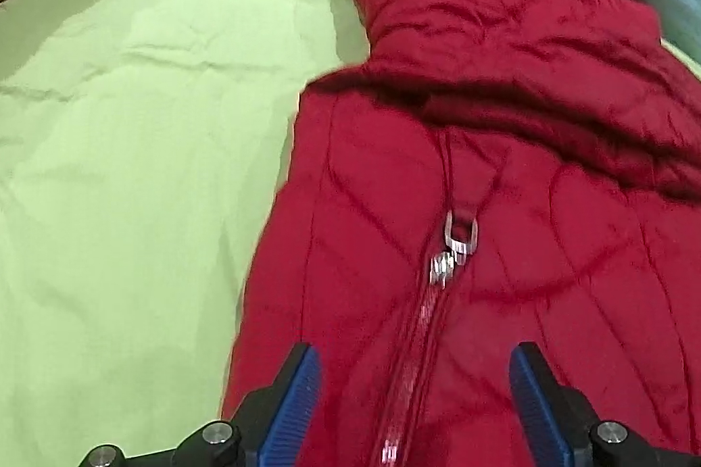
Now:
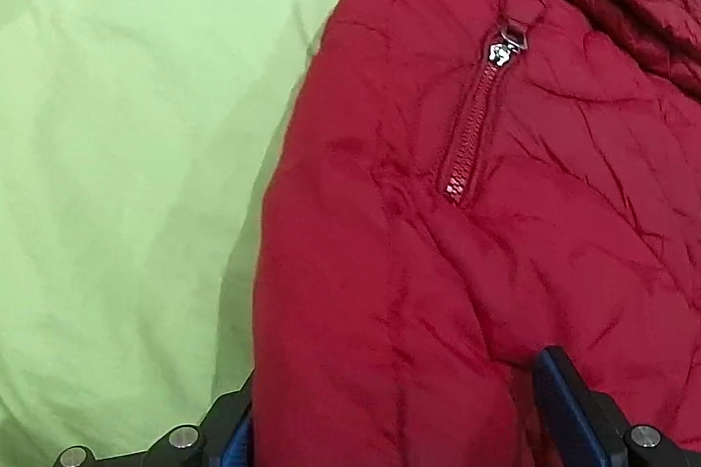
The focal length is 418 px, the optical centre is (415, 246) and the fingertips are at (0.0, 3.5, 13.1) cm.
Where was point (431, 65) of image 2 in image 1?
[356, 327]
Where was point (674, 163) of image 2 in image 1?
[653, 322]
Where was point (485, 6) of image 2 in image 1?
[427, 194]
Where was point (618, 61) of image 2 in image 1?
[591, 200]
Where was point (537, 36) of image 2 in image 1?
[489, 215]
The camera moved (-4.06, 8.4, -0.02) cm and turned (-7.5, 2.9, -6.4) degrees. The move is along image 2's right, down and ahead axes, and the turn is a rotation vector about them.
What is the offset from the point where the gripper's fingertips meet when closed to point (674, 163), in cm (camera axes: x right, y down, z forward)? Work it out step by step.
Match in image 1: (653, 322)
Lens distortion: too large to triangulate
Depth ≈ 22.9 cm
Right of the camera ≈ 16.7 cm
Down from the camera ≈ -5.4 cm
From the fingertips = (right, down, depth) - fingertips = (16.7, -5.4, 22.9) - (0.0, 3.5, 13.1) = (16.7, -8.9, 9.8) cm
Would the fingertips close on that exact spot? no
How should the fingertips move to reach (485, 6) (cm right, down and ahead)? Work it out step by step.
Match in image 1: (427, 194)
Lens distortion: too large to triangulate
Depth ≈ 21.0 cm
Right of the camera ≈ 4.0 cm
Down from the camera ≈ -13.8 cm
From the fingertips = (right, down, depth) - fingertips = (4.0, -13.8, 21.0) - (0.0, 3.5, 13.1) = (4.0, -17.3, 7.9) cm
Would the fingertips close on that exact spot? no
